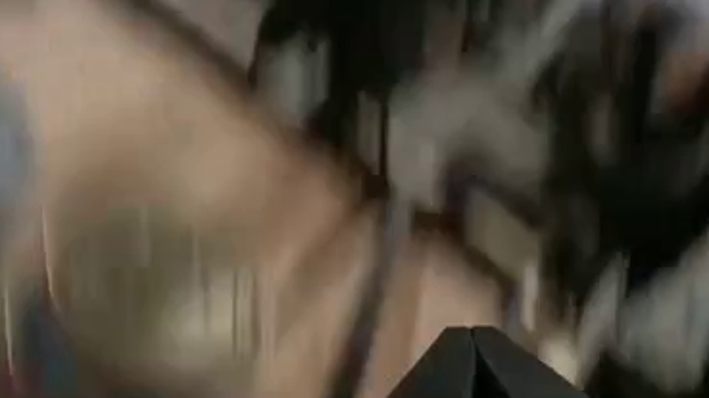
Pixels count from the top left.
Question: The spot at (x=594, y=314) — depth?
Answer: 67.8 centimeters

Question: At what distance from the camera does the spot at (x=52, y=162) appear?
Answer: 43.9 centimeters

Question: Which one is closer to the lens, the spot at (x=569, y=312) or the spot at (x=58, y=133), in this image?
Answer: The spot at (x=58, y=133)

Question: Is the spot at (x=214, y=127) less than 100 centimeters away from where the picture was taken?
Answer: Yes

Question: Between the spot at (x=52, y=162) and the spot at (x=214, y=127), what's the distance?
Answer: 18.3 centimeters

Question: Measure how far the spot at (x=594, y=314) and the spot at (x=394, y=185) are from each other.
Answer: 27.7 centimeters

